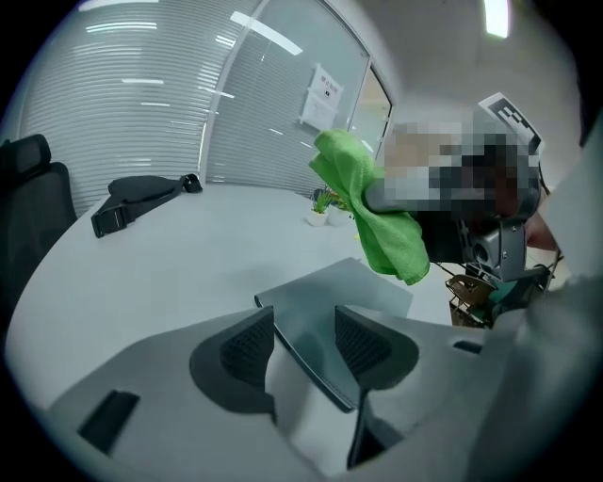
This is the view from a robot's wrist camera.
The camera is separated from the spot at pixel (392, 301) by 7.4 in.
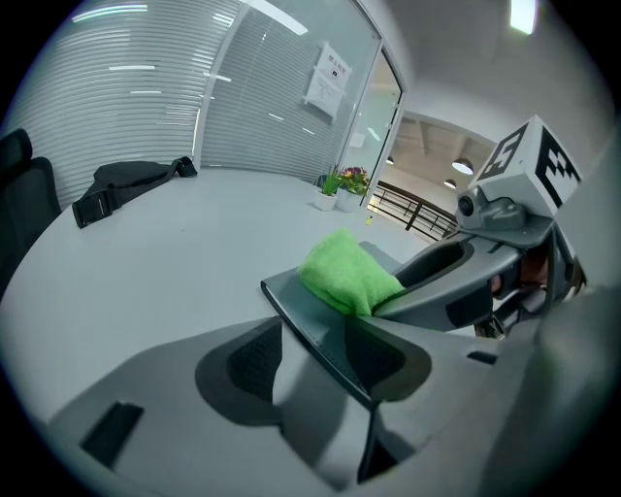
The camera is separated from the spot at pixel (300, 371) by 3.2 in.
